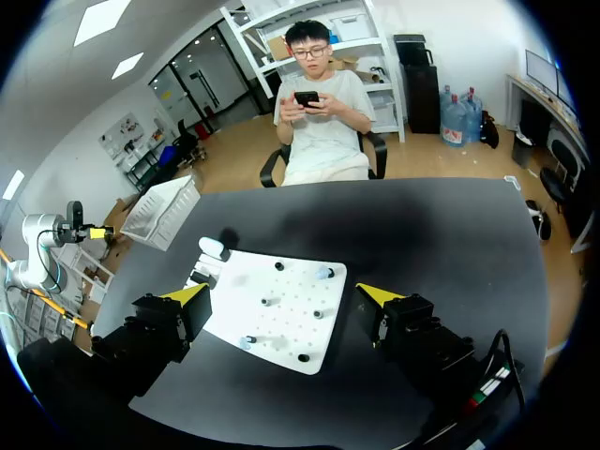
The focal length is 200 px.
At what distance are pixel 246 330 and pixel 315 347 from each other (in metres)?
0.106

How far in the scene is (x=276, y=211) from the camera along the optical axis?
407 millimetres

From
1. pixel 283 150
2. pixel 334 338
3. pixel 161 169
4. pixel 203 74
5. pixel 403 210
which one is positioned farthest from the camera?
pixel 203 74

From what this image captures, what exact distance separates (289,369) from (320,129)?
875 mm

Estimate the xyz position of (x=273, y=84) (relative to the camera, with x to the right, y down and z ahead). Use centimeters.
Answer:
(-18.5, -156.6, 193.8)

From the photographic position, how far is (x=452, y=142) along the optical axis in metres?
1.216

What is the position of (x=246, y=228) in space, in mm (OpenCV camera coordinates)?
(-90, 20, 408)

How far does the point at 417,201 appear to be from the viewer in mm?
289

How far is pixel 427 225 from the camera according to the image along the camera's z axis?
0.254 m

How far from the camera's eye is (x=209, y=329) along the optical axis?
27.2cm

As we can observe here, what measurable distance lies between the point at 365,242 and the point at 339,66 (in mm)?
1523

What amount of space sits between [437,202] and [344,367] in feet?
0.956

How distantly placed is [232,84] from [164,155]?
197.2cm

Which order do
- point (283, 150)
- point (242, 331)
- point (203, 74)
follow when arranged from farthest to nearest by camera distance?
point (203, 74)
point (283, 150)
point (242, 331)

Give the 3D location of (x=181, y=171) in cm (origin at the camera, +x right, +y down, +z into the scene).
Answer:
(-173.8, -76.9, 281.2)

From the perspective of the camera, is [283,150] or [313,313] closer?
[313,313]

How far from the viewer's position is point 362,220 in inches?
12.28

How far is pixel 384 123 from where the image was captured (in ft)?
5.532

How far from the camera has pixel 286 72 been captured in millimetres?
1751

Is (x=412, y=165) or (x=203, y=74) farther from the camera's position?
(x=203, y=74)

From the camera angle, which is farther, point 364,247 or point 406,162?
point 406,162

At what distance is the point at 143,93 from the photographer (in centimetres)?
291.5

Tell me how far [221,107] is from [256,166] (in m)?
2.707
